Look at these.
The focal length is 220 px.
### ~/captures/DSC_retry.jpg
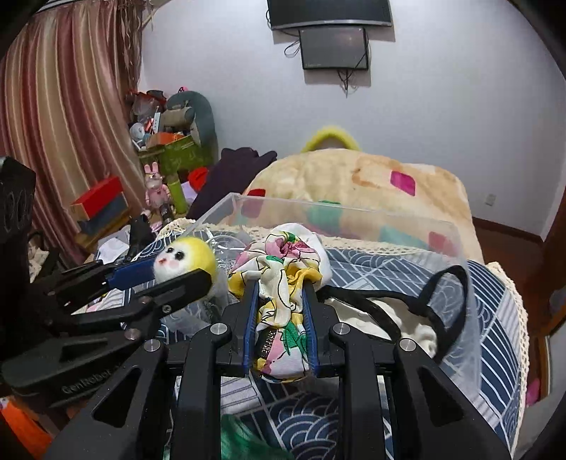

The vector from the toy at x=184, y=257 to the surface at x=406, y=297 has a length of 17 centimeters.
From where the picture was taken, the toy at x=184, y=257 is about 14 centimeters away.
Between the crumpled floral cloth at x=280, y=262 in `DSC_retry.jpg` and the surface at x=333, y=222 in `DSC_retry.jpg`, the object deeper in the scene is the surface at x=333, y=222 in `DSC_retry.jpg`.
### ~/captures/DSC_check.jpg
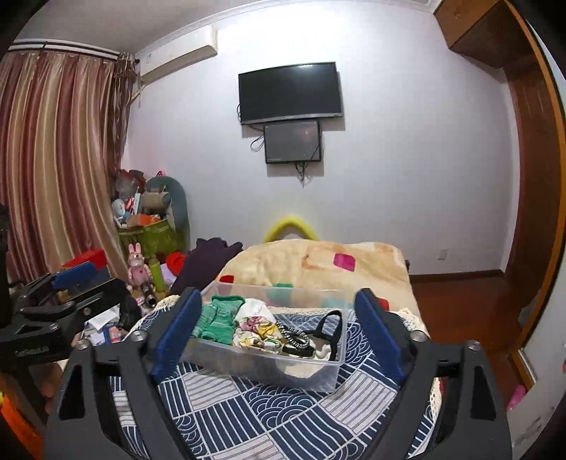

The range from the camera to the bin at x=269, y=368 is 23 centimeters.
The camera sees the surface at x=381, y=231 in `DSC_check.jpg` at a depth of 150 centimeters.
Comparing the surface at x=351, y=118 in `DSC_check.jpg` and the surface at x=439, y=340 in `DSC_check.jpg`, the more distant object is the surface at x=351, y=118 in `DSC_check.jpg`.
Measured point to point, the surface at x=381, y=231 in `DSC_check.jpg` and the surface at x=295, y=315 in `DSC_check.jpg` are 134 centimeters apart.
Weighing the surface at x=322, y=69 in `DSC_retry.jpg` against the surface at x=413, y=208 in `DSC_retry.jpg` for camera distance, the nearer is the surface at x=413, y=208 in `DSC_retry.jpg`.
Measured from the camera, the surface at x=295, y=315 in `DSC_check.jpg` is 39 centimeters away.
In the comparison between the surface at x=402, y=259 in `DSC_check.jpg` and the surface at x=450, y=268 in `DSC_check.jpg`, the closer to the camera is the surface at x=402, y=259 in `DSC_check.jpg`.
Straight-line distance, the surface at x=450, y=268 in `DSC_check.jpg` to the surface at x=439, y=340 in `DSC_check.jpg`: 79 centimeters.
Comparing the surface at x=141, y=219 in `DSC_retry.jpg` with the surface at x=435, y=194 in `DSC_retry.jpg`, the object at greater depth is the surface at x=141, y=219 in `DSC_retry.jpg`.
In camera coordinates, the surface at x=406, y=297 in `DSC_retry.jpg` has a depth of 14 centimeters.
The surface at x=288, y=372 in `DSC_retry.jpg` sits 8 centimeters from the camera.
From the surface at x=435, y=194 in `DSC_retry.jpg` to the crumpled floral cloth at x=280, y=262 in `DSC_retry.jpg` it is 64 centimeters.
